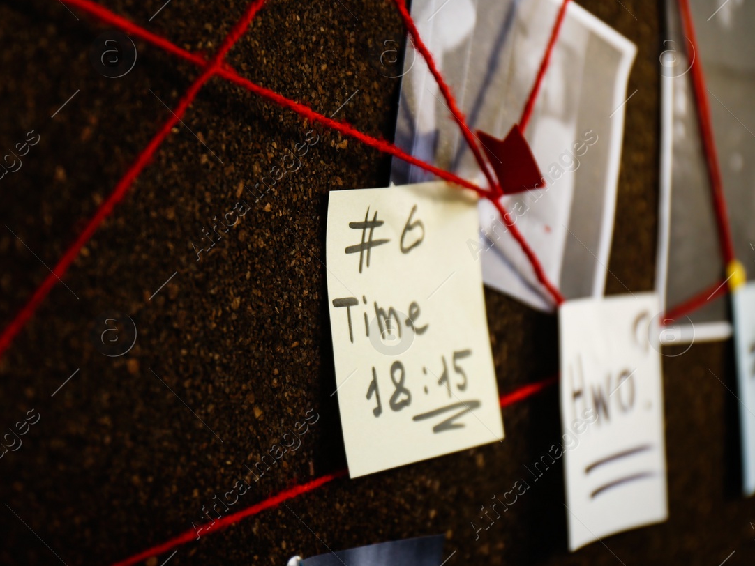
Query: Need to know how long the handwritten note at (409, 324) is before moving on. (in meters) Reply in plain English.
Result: End to end, the handwritten note at (409, 324) spans about 0.074 meters.
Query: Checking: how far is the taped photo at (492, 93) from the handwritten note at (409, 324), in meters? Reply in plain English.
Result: The 3D distance between the taped photo at (492, 93) and the handwritten note at (409, 324) comes to 0.075 meters.
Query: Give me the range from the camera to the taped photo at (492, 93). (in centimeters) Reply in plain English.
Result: The depth of the taped photo at (492, 93) is 27.3 centimeters.
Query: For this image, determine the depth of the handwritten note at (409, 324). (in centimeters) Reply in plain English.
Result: Measured from the camera, the handwritten note at (409, 324) is 25.1 centimeters away.
